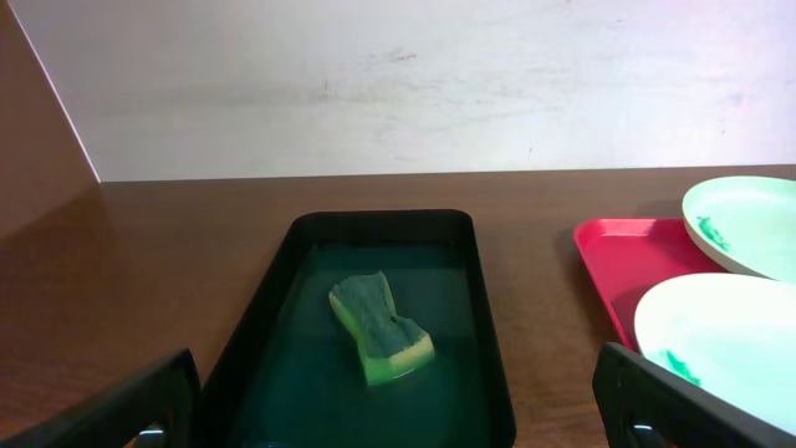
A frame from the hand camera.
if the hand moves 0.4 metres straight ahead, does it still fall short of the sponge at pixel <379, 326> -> No.
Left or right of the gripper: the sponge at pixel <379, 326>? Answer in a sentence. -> To center on the sponge at pixel <379, 326>, the arm must translate left.
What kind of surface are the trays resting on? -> A brown wooden tabletop
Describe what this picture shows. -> A gripper reaches over a brown table holding a dark tray with a crumpled green item in it, next to a red tray and two pale plates with green smears.
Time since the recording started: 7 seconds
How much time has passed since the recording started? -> 7 seconds
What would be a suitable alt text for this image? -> Robot gripper above a table with a dark tray, a red tray and two marked plates.
